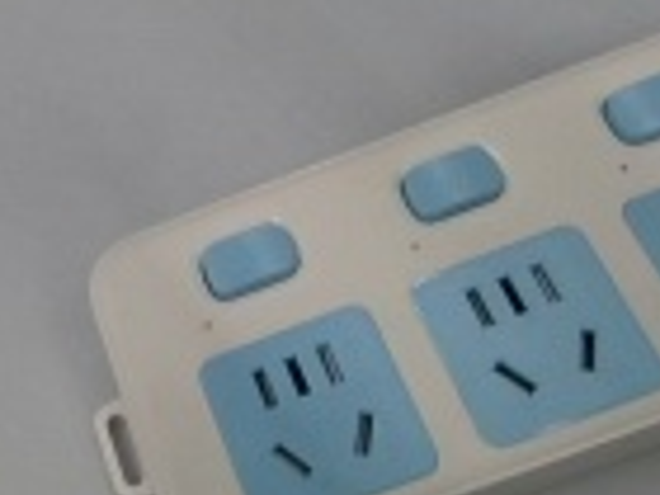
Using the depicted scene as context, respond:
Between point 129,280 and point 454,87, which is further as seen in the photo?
point 454,87

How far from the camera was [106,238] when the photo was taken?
0.781 ft

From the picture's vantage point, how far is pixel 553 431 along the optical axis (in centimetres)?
19.1

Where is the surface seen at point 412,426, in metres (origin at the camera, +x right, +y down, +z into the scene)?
(0.014, 0.032, 0.190)

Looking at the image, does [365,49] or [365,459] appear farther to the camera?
[365,49]

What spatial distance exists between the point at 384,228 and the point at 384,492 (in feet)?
0.167

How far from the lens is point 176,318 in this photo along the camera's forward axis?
199 mm

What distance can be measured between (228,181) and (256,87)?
0.027m

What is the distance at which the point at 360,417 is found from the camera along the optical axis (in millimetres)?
191

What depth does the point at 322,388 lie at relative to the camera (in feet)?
0.633

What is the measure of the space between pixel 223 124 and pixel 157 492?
9.9 cm

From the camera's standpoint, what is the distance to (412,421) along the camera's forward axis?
7.51 inches

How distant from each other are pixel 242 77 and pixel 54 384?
8.9 cm

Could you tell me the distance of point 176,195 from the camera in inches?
9.54

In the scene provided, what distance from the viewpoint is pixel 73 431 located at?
219 millimetres

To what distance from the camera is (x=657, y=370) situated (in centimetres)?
19.5

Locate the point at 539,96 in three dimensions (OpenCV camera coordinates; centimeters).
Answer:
(4.0, -3.0, 22.0)

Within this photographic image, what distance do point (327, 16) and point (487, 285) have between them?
0.306 ft

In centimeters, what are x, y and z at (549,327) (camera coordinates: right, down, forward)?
(3.8, 1.4, 19.8)

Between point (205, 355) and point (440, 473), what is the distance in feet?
0.153
